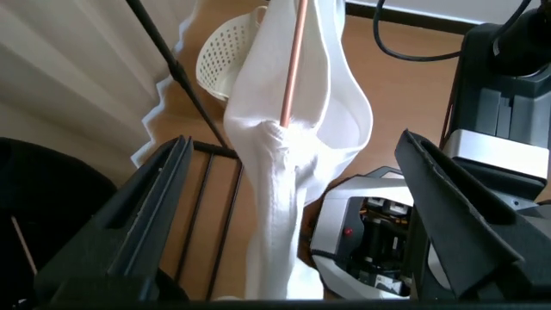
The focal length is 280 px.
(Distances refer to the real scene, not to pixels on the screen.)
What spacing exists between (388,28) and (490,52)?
1.250 metres

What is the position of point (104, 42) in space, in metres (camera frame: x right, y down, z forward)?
(-0.596, -0.396, 0.981)

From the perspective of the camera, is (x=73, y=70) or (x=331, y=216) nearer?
(x=73, y=70)

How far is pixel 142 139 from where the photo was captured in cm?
134.8

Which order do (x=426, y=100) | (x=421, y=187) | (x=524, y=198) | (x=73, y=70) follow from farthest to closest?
(x=426, y=100), (x=73, y=70), (x=524, y=198), (x=421, y=187)

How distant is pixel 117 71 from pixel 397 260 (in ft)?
4.330

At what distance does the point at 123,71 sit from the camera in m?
1.130

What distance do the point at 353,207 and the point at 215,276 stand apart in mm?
708

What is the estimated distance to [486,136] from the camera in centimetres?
46.1

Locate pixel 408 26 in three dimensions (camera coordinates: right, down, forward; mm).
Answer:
(766, -728, 1574)

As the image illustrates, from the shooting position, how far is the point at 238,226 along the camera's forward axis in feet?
4.428

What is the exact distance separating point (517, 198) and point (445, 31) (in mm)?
1429

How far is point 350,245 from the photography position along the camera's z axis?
44.32 inches

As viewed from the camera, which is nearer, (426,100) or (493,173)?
(493,173)

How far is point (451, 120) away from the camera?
0.487 m

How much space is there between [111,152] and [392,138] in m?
1.317

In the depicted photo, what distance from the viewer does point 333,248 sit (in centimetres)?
108.7

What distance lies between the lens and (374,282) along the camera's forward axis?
1081 mm

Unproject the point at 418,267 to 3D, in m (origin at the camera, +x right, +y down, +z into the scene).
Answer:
(0.239, 0.185, 0.455)

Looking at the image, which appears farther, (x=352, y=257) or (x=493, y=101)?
(x=352, y=257)

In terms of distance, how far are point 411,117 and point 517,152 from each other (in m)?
1.066

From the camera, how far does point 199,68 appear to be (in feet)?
3.995

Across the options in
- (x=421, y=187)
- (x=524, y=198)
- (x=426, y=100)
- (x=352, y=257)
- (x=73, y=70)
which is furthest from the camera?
(x=426, y=100)
